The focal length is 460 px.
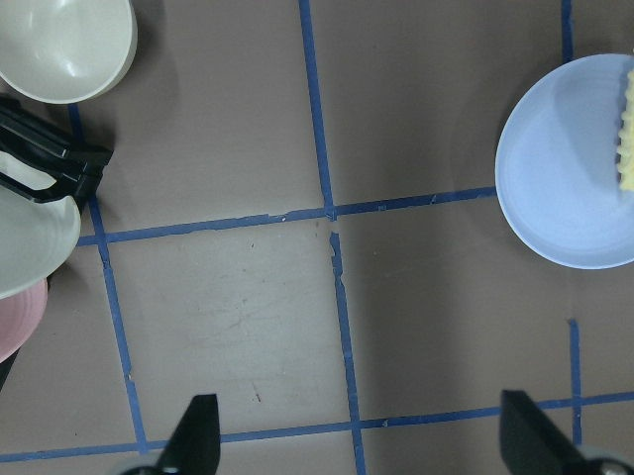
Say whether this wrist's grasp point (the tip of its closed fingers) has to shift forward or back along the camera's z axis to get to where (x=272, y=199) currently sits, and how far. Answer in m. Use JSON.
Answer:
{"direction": "forward", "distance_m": 0.308}

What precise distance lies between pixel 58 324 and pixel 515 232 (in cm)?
48.3

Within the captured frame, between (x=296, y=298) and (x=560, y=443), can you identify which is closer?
(x=560, y=443)

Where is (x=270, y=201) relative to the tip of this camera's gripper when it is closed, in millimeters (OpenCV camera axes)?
(-62, -96, 308)

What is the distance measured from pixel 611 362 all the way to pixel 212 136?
1.580 feet

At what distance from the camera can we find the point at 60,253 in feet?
1.33

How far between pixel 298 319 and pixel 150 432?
21.5 cm

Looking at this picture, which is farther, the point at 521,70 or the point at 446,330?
the point at 446,330

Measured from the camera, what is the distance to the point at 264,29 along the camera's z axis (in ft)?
1.44

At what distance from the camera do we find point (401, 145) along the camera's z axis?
457 millimetres

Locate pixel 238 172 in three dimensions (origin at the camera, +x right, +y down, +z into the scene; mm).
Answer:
(-82, -67, 464)

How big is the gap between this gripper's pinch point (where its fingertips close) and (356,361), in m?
0.34

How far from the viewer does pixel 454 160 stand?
458 millimetres

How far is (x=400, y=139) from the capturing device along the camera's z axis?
1.494 feet

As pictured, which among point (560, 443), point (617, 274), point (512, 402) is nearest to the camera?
point (560, 443)

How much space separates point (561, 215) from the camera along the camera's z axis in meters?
0.46

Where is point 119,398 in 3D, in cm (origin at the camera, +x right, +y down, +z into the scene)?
(-22.2, 17.6, 50.8)

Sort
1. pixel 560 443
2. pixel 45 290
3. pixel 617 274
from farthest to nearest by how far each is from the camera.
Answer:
pixel 617 274 → pixel 45 290 → pixel 560 443

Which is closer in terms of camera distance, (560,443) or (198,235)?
(560,443)

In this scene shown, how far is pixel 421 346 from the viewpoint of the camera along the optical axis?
0.49m

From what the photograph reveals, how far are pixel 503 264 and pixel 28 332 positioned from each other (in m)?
0.46

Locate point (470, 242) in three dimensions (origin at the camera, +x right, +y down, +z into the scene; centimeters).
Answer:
(15.4, 0.4, 47.2)

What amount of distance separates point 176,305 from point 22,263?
14.9 cm

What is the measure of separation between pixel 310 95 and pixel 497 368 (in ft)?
1.14

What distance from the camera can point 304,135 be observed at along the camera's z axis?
0.46m

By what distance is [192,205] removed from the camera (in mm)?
471

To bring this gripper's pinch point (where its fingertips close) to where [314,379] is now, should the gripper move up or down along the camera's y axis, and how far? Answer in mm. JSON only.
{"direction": "down", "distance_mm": 95}
